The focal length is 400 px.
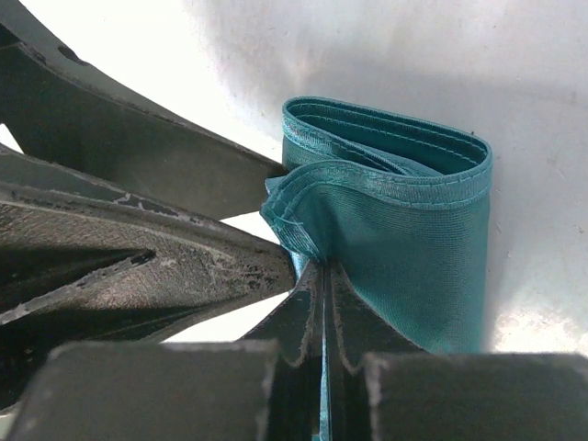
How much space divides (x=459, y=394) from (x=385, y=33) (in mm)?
107

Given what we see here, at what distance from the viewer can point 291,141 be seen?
0.133m

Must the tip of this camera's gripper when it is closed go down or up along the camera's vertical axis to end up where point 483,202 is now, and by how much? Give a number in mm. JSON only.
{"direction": "up", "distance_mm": 22}

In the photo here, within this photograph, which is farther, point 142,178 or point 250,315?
point 250,315

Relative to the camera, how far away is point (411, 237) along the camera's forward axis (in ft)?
0.346

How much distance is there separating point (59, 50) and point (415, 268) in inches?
5.02

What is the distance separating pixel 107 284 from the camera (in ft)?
0.325

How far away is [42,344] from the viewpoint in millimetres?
108

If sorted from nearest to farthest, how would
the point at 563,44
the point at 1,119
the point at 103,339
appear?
the point at 563,44, the point at 103,339, the point at 1,119

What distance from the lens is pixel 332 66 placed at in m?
0.129

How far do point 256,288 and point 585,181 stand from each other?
0.287 ft

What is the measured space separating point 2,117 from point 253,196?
0.080 meters

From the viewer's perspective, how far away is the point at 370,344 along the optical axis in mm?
74

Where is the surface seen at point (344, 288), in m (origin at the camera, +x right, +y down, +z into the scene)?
(0.014, 0.019, 0.110)

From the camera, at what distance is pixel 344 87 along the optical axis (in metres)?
0.129

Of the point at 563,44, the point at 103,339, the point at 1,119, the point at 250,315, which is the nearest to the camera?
the point at 563,44

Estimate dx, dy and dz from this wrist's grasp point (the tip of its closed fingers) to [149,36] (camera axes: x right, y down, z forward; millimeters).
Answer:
(-80, -105, 45)

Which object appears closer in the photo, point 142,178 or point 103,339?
point 103,339

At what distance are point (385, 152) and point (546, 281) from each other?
60mm

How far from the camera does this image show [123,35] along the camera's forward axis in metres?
0.210

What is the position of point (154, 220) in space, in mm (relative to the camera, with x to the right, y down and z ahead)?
(-31, 0, 93)

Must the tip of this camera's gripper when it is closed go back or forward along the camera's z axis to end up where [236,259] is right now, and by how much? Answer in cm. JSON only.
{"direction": "back", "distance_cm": 4.9}

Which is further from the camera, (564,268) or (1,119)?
(1,119)

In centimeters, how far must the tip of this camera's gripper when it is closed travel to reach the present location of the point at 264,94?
7.0

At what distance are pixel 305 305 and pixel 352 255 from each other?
30 mm

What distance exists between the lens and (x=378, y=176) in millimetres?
102

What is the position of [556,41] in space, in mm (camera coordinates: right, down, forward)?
(60, -41, 84)
